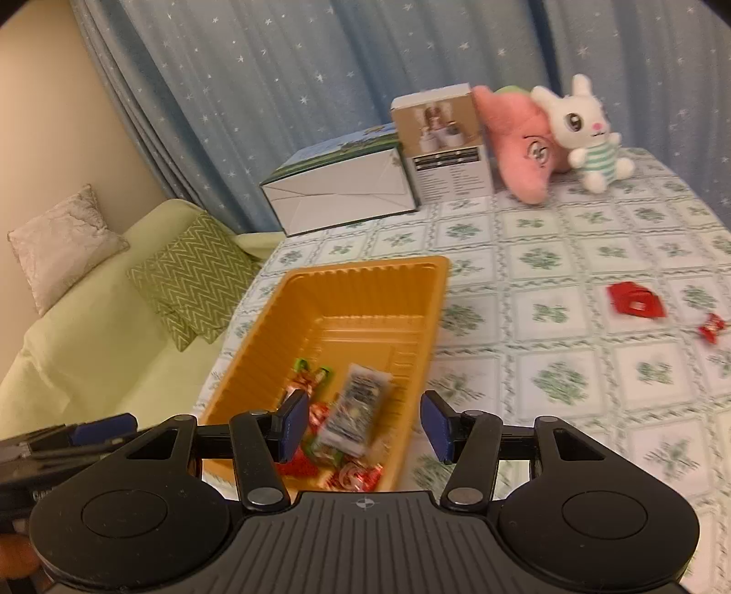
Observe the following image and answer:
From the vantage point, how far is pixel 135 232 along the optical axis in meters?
1.113

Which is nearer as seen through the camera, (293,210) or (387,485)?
(387,485)

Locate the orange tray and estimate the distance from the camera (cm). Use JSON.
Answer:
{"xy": [366, 274], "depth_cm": 39.2}

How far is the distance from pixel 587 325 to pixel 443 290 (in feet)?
0.520

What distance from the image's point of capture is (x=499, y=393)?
28.9 centimetres

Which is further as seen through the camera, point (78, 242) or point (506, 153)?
point (78, 242)

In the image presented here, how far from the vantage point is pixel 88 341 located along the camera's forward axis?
91.1 cm

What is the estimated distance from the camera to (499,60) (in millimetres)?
508

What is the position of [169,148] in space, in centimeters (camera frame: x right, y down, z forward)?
(-82.2, -70.5, 114.1)

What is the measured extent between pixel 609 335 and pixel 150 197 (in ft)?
5.657

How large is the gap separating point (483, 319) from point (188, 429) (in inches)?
12.97

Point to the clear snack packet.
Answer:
(359, 411)

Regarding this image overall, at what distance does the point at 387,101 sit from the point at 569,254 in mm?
675

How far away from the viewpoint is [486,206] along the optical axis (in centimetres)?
50.8

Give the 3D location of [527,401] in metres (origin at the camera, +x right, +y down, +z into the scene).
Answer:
(0.145, 0.076, 0.271)

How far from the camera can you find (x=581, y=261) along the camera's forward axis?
35.1 cm

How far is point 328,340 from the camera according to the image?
419mm

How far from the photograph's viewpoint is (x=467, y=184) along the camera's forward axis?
52.8 cm
